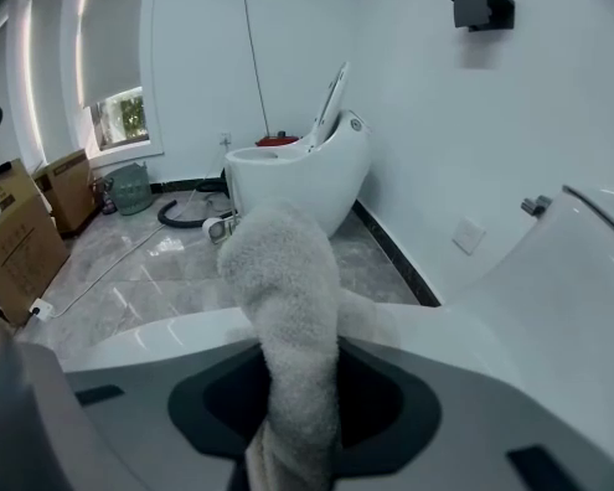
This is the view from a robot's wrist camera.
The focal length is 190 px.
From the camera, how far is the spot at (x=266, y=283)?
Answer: 3.3 in
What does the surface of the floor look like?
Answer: The floor is shiny grey with a marbled pattern.
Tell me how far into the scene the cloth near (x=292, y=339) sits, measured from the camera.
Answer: 3.2 in
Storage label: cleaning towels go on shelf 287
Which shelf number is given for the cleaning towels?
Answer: Shelf 287
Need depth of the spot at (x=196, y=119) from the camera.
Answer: 43.6 in
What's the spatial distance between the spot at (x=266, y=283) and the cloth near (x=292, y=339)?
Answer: 1.1 in
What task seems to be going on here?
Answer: Wiping a white fixture with a cloth
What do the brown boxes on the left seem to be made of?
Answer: Cardboard
